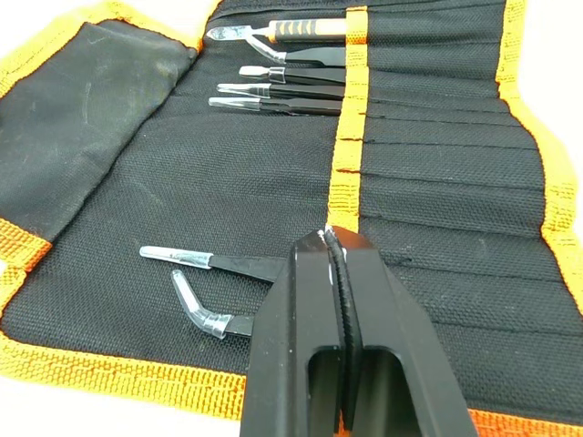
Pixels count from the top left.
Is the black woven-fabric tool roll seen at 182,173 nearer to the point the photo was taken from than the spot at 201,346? no
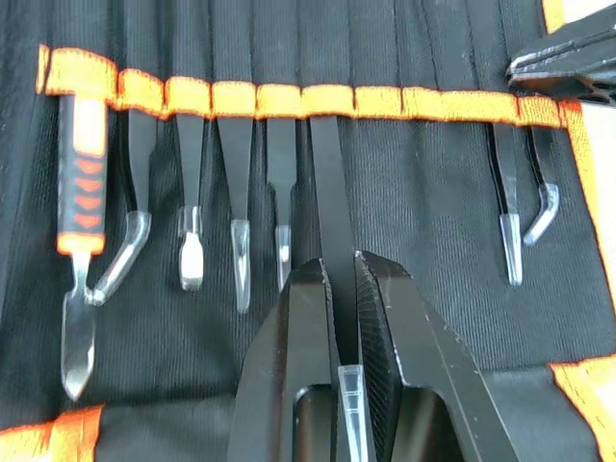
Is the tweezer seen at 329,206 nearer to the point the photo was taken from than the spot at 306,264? no
